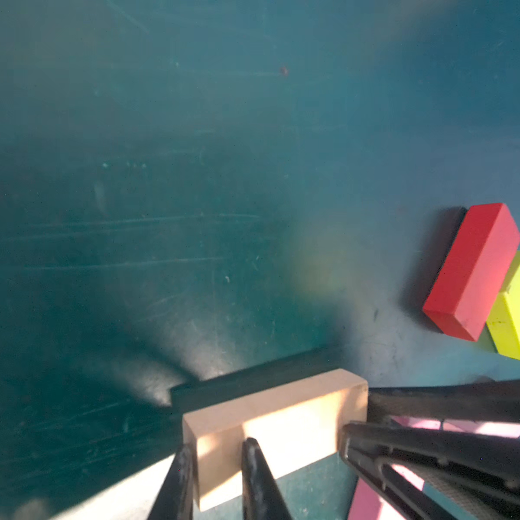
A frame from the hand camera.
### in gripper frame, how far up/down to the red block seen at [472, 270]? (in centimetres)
2.9 centimetres up

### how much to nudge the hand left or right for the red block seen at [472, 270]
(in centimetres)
12.5 centimetres right

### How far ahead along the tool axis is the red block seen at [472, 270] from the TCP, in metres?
Roughly 0.065 metres

